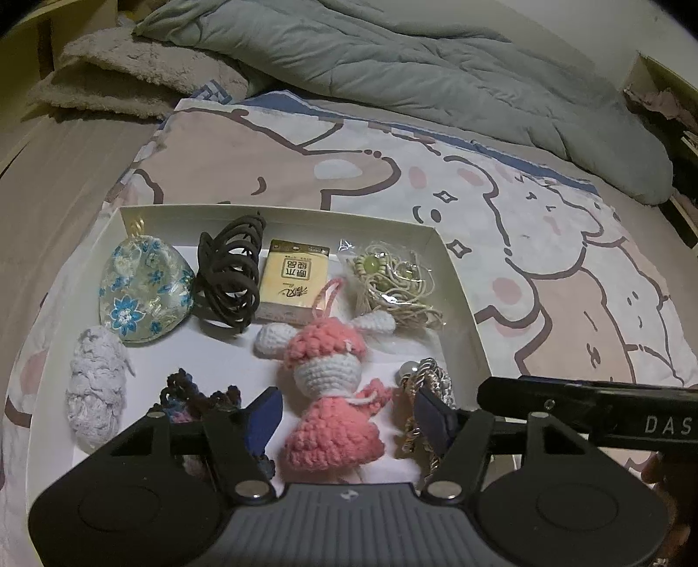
### How far does the cartoon-print bedsheet at x=566, y=243 sit from the surface at x=330, y=166 in m? Round it.
0.40 metres

### Depth estimate for the surface at x=428, y=380, please. Answer in m. Round it.
0.21 metres

### what is the distance from camera to the cartoon-print bedsheet at x=566, y=243 minus the distance to the white box at x=453, y=278
Answer in m. Round it.
0.17 metres

### Which would the camera see as farther away: the surface at x=167, y=264 or the surface at x=579, y=91?
the surface at x=579, y=91

### Compute the depth of the surface at x=582, y=491 in camera coordinates. Answer in m. Round it.
0.05 metres

### Quick one: depth of the surface at x=127, y=117 in m? Round it.
0.41 metres

### The surface at x=330, y=166 — depth in m? Round it.
0.40 metres

